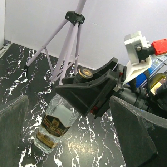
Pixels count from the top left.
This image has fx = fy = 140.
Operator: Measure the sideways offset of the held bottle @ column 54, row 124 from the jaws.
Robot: Probably 33 millimeters left.
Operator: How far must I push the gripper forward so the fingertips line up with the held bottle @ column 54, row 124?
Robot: 44 millimeters forward.
